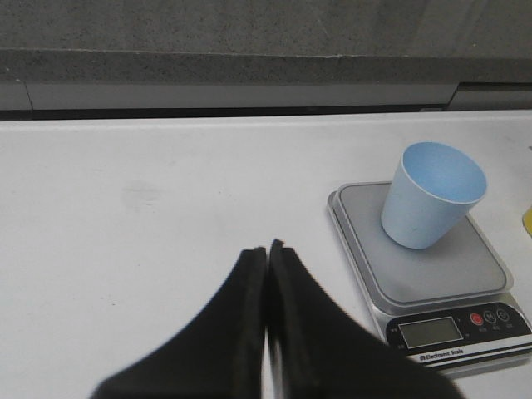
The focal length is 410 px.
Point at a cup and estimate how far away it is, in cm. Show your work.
Pixel: (438, 183)
Edges: (385, 231), (463, 154)
Size in pixels = √((463 − 385)² + (231 − 154)²) = 110 px
True size ≈ 10.0 cm
Depth = focal length × true size / size in pixels = 410 × 10.0 / 110 = 37.3 cm
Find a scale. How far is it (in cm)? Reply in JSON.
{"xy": [442, 305], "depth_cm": 36.8}
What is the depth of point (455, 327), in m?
0.364
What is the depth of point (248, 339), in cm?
7.4
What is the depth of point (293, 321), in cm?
7.9
